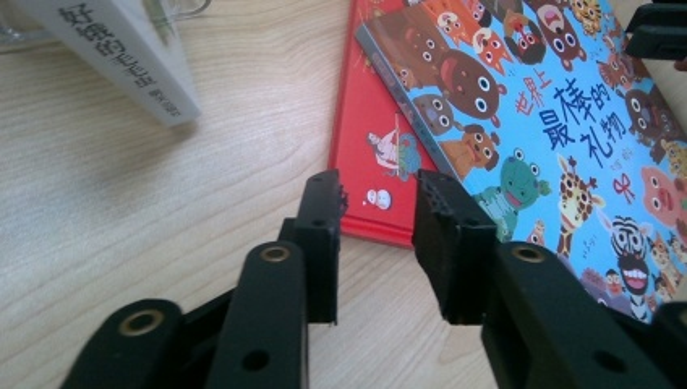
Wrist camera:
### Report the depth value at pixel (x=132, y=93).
The depth is 4.4 in.

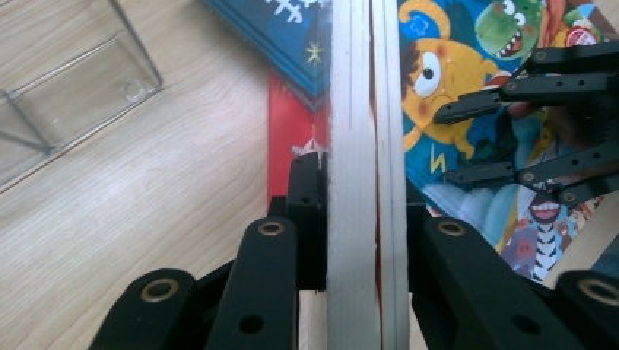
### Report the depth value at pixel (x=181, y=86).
The depth is 8.7 in.

